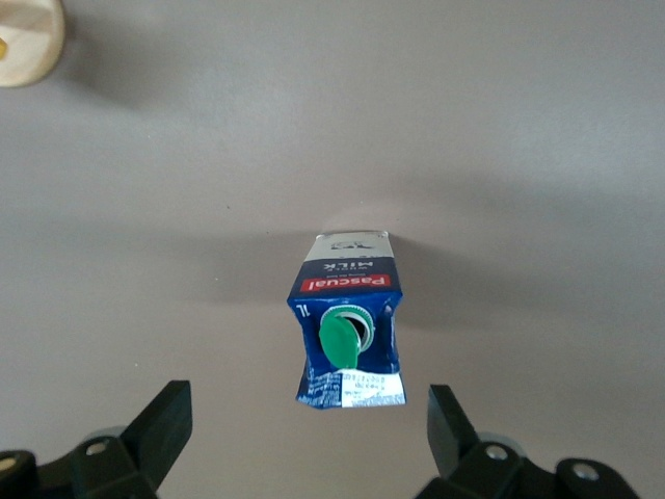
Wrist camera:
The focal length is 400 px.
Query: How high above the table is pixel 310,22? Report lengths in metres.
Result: 0.000 m
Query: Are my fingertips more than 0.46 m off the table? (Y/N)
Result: N
